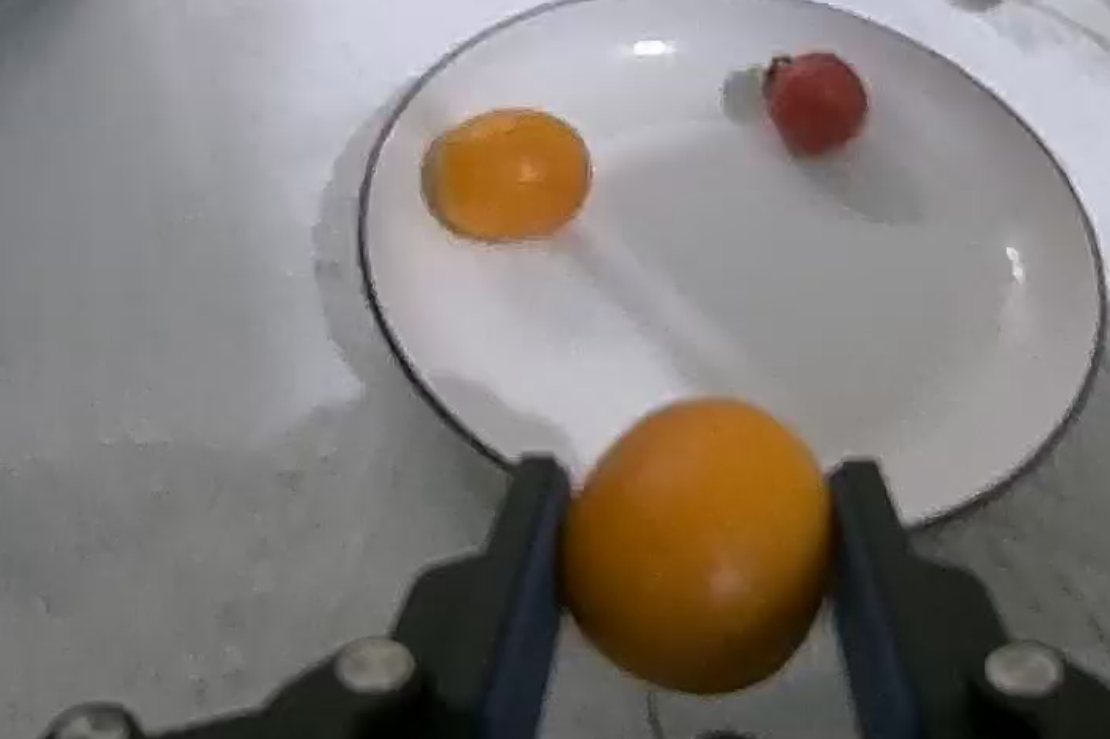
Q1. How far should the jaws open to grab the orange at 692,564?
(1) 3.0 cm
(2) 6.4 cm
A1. (1) 3.0 cm

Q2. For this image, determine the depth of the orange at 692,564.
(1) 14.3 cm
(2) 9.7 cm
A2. (2) 9.7 cm

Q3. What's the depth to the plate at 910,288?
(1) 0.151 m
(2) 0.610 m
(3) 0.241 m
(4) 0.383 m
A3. (3) 0.241 m

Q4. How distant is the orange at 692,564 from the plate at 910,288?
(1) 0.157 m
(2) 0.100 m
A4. (1) 0.157 m

